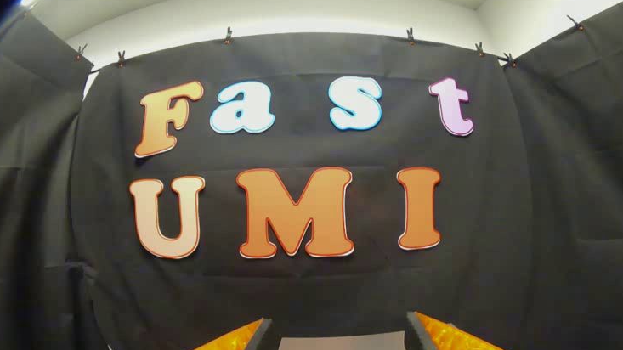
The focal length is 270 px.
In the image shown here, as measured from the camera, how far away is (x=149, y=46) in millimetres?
1082

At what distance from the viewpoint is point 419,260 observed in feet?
2.698

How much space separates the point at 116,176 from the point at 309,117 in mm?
789

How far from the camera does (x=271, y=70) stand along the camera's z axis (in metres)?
0.993

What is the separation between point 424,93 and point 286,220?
0.758 meters

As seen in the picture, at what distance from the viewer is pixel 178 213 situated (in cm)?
84.7

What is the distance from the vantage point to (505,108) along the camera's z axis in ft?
3.199

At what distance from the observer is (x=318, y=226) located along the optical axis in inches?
32.99

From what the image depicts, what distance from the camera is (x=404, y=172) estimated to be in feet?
2.919

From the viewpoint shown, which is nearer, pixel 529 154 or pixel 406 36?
pixel 529 154

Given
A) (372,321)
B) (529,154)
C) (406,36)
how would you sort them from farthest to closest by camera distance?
(406,36) > (529,154) > (372,321)

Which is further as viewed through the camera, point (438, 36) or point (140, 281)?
point (438, 36)

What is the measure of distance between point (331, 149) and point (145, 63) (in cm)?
100.3

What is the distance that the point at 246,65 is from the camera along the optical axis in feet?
3.275

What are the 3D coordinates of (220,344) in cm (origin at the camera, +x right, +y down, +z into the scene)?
(-4.7, 9.1, 10.2)

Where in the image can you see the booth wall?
(576, 232)

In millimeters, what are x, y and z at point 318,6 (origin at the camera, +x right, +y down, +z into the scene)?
(6, -1030, 1172)

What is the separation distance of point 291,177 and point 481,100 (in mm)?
894
